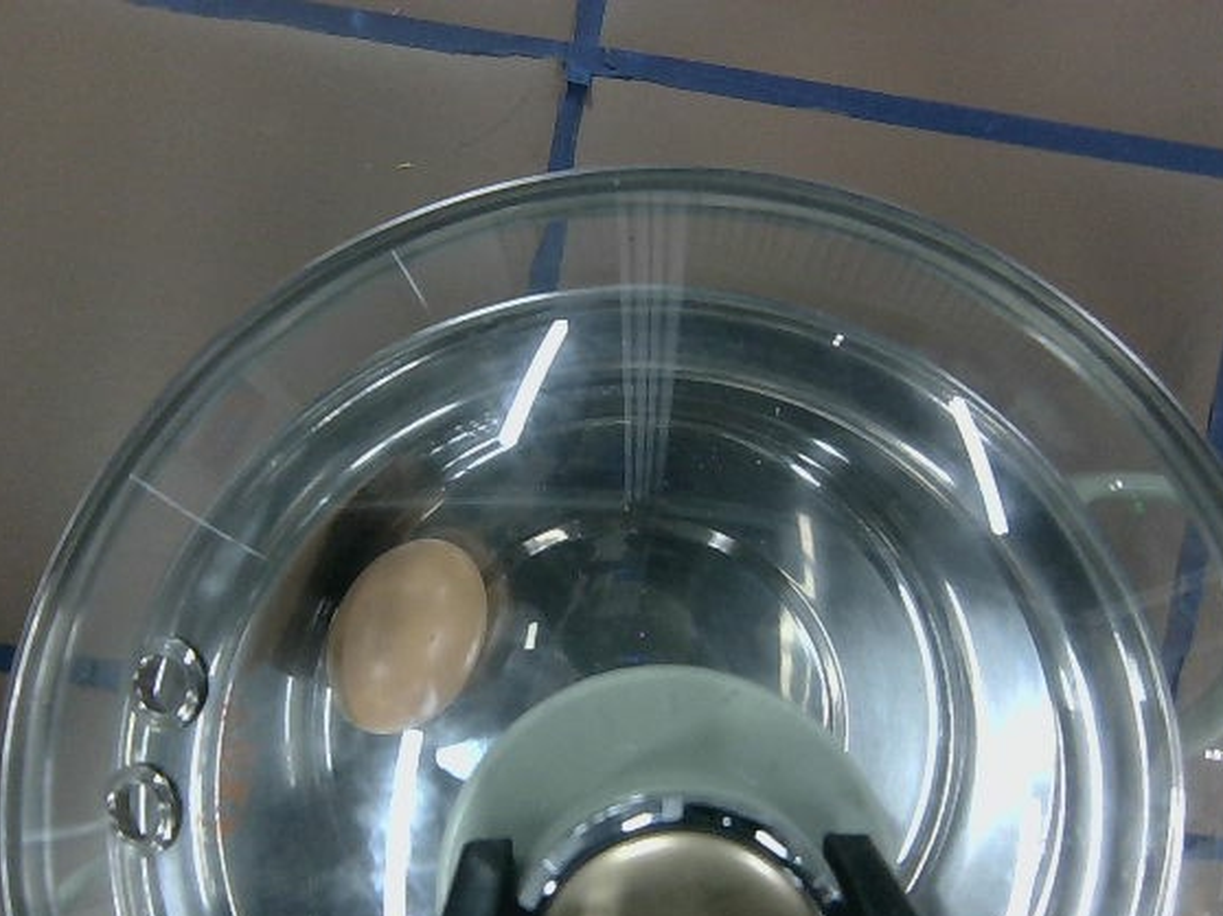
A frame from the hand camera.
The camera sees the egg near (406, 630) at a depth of 25.7 cm.
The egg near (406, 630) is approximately 3.9 cm in width.
